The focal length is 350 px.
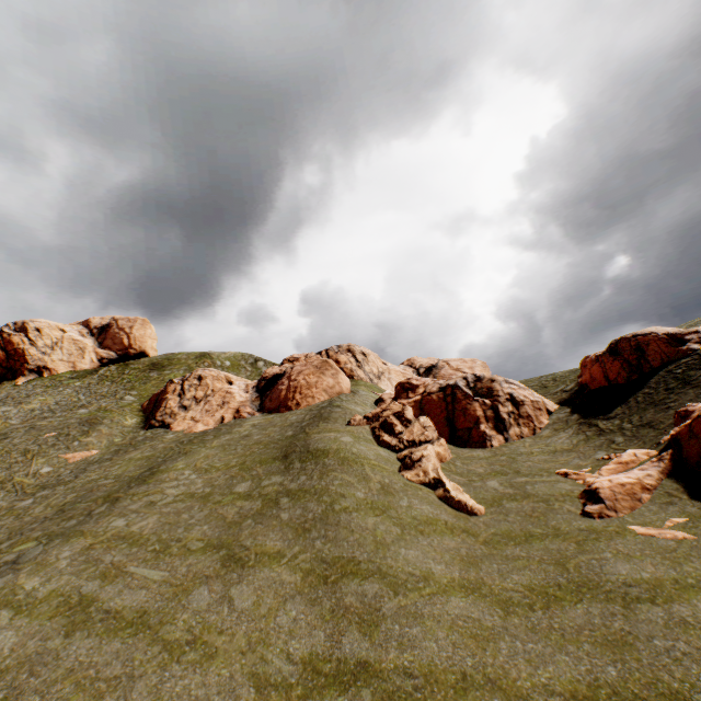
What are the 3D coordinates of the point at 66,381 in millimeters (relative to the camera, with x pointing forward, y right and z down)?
(52594, -42650, 4684)

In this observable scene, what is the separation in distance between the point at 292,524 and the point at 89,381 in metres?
52.3

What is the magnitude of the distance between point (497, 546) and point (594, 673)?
5149 mm

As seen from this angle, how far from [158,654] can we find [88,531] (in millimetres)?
8833

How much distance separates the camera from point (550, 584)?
416 inches

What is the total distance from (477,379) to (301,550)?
2092cm

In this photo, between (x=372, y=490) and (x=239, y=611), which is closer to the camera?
(x=239, y=611)

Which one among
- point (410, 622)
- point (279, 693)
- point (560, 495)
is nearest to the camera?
point (279, 693)

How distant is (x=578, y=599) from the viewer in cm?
977

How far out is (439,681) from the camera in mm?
7965

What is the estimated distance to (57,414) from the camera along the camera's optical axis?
39938 mm

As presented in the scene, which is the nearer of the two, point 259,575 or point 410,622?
point 410,622

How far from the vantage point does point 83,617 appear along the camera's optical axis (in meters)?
10.5

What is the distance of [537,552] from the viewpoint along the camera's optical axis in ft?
39.9

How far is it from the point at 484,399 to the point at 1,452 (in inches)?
1553

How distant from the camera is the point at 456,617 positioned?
966cm

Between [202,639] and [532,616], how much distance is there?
29.7 feet

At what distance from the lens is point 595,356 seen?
28484mm

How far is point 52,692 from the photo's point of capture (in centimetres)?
834

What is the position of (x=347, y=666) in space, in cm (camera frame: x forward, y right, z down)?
(865, -7, 780)

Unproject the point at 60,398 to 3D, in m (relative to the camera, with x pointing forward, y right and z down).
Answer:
(46.12, -38.13, 6.27)

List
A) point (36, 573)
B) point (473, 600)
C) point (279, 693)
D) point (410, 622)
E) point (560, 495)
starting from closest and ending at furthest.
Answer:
point (279, 693) → point (410, 622) → point (473, 600) → point (36, 573) → point (560, 495)

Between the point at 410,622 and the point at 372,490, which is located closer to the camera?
the point at 410,622
